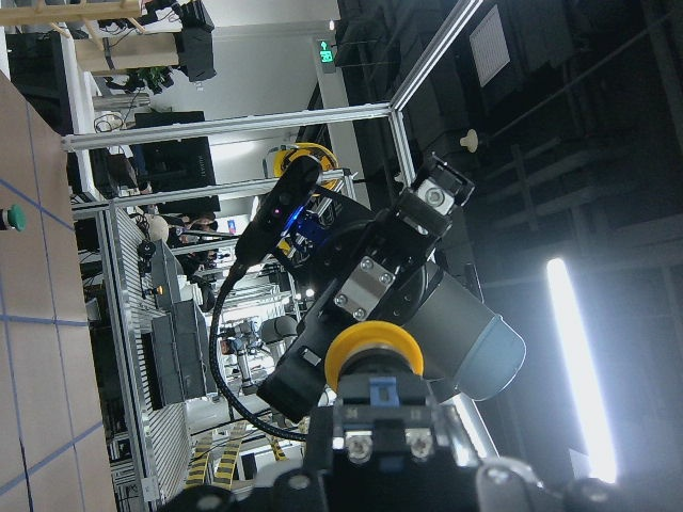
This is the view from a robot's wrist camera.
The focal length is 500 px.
Checking: how far is the point at (489, 384) from my camera right now? Give it in cm. Round it. Don't use digits.
=> forty-five centimetres
Work out how far the point at (57, 414) is from the camera's viewpoint. Give it in cm. Round it. Don't use digits.
=> eighty-five centimetres
Give me the depth of the point at (430, 185). Give it in cm. Round it. Don't use digits.
=> twenty-five centimetres
Does the point at (42, 468) appear closer to the camera than the point at (61, 335) in this picture? Answer yes or no.
=> yes
